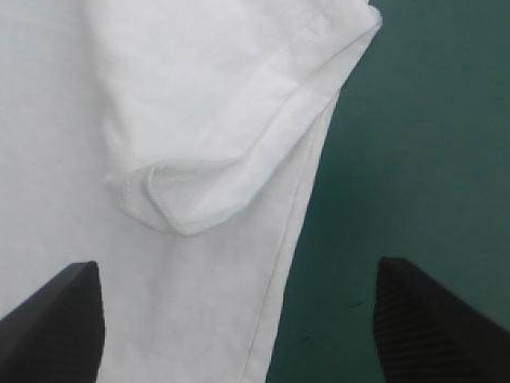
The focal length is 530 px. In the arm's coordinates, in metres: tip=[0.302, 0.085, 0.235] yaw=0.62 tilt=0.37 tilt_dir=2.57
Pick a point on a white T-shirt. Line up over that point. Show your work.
White T-shirt: pixel (229, 31)
Spot straight below the gripper: (269, 219)
Offset right in the picture ≈ -0.022 m
Offset up in the picture ≈ 0.092 m
Picture right, in the arm's axes = (cos(yaw), sin(yaw)) = (cos(0.62), sin(0.62)) = (0.814, 0.581)
Picture up, in the arm's axes = (-sin(yaw), cos(yaw)) = (-0.581, 0.814)
Move = offset right × picture right + offset up × picture up = -0.022 × (0.814, 0.581) + 0.092 × (-0.581, 0.814) = (-0.071, 0.062) m
New position = tip + move = (0.302, 0.085) + (-0.071, 0.062) = (0.231, 0.147) m
Length of the move = √((-0.071)² + 0.062²) = 0.094 m
Lined up to begin with (within 0.02 m)? 0.094 ≥ 0.02, so no
